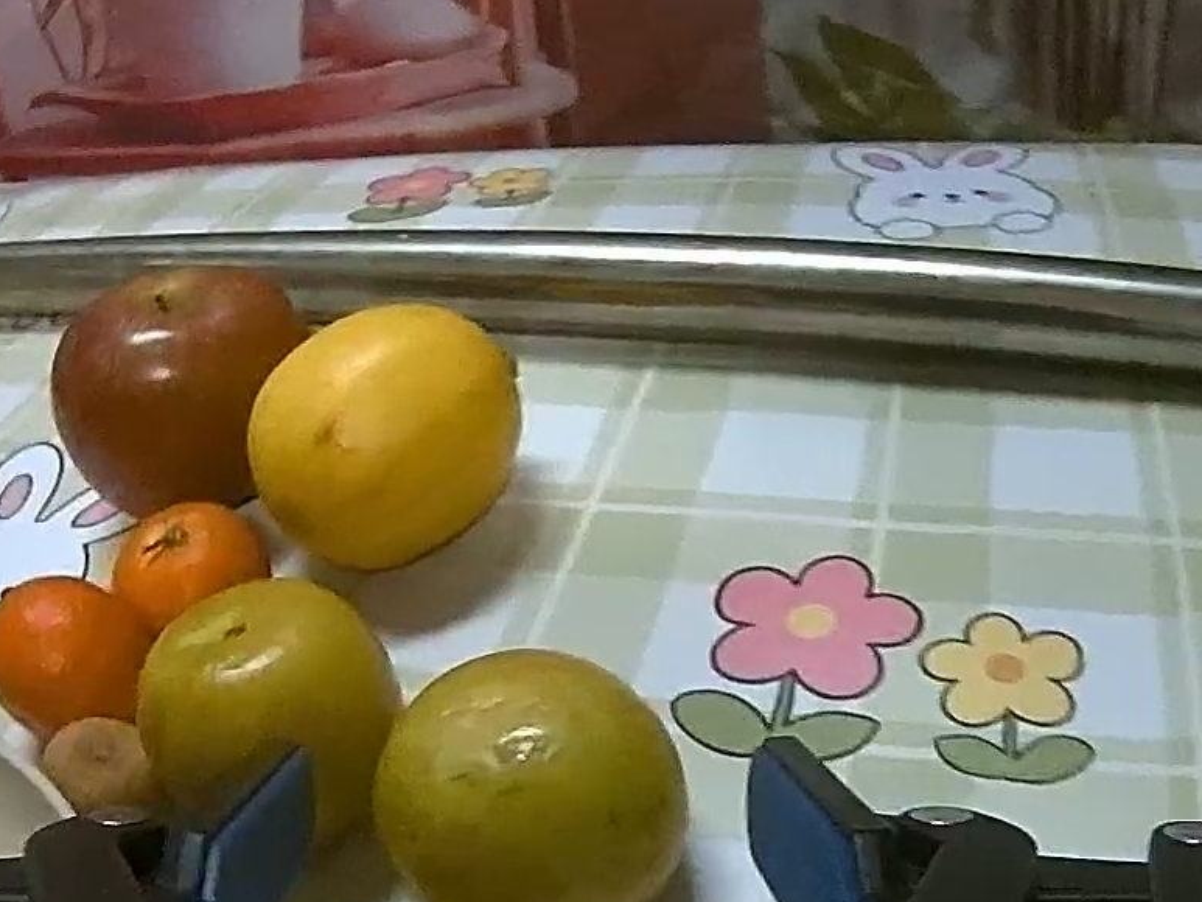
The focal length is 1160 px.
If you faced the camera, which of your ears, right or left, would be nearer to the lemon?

right

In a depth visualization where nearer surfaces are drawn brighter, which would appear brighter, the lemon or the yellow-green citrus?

the yellow-green citrus

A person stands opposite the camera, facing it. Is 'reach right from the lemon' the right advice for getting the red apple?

yes

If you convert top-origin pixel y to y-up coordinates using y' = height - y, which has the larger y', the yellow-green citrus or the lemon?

the lemon

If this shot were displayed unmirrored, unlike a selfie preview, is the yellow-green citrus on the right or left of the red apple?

right

